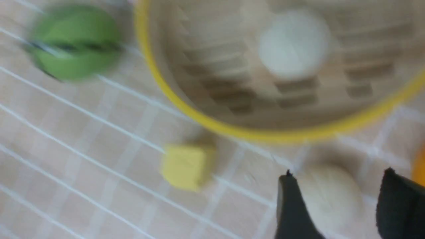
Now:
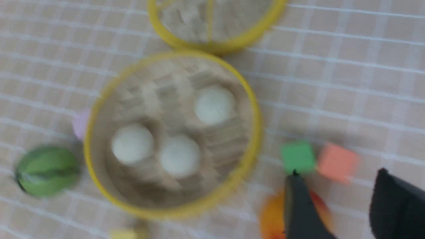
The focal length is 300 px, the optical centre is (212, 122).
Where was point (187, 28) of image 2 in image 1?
out of view
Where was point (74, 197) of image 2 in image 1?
[111, 87]
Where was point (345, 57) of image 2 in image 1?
out of view
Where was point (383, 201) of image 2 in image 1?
on the gripper
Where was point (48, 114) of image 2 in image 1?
out of view
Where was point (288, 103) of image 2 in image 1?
out of view
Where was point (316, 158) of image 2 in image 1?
out of view
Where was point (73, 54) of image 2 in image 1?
out of view
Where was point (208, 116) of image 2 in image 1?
out of view
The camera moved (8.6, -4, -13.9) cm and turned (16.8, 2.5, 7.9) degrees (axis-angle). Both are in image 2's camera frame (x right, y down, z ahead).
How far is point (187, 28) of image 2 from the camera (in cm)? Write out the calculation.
Same point in image 1: out of view, so can't triangulate
Depth by eye ≈ 45.8 cm
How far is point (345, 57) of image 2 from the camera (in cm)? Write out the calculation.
Same point in image 1: out of view, so can't triangulate
Depth by eye ≈ 38.7 cm
